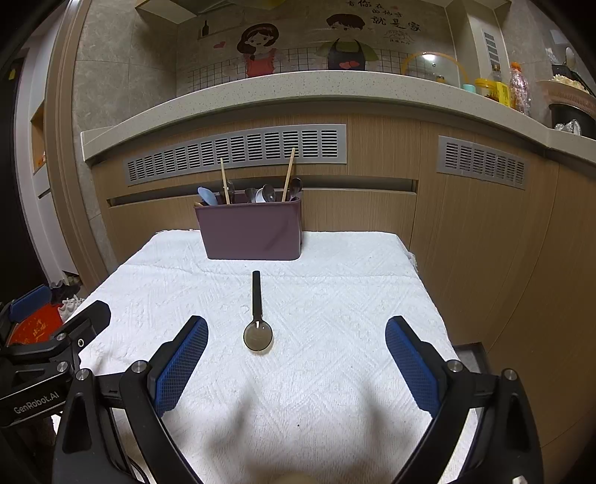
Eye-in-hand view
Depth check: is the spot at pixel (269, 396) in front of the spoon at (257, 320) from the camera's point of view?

yes

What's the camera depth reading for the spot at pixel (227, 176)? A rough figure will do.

~470 mm

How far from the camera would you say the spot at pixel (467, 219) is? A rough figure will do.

~422 mm

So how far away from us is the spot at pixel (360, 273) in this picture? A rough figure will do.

~351 mm

